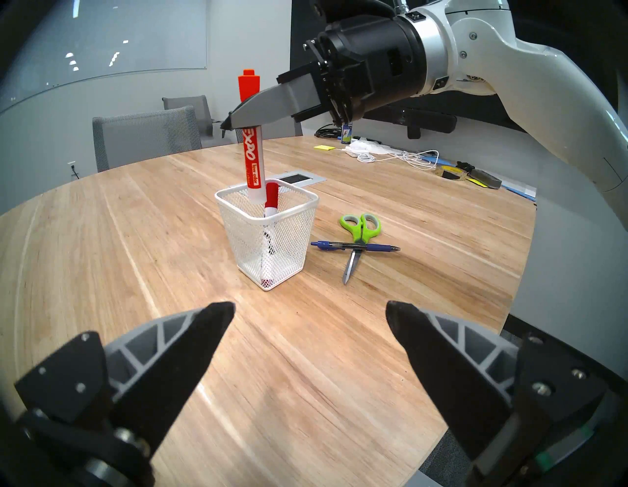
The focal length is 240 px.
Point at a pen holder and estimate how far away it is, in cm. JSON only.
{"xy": [269, 246], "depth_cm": 25.4}
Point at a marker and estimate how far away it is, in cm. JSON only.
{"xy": [249, 80], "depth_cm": 18.1}
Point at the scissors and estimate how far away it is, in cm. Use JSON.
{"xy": [363, 234], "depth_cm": 41.5}
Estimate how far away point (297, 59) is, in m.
1.305
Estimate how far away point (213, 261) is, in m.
0.341
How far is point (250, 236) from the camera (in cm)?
25.1
